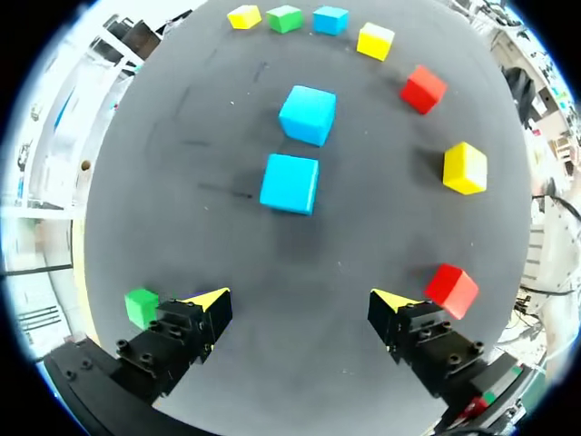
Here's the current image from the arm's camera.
required jaw opening for the blue cube located at <289, 183> - 31 mm
the red cube located at <424, 90> distance from viewpoint - 100 mm
